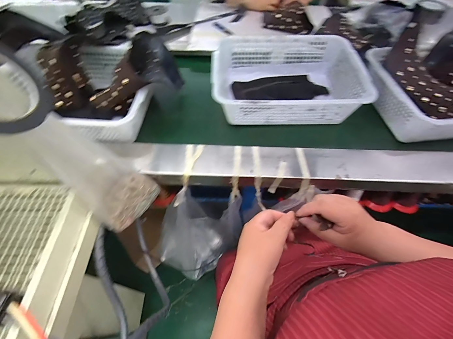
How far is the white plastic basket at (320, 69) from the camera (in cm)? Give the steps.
Endpoints: (210, 90), (377, 91)
Actual size ≈ 47.6 cm
Apparent size = √((377 − 210)² + (91 − 90)²) = 167 px
Focal length ≈ 230 px
Depth = focal length × actual size / apparent size = 230 × 47.6 / 167 = 65.6 cm
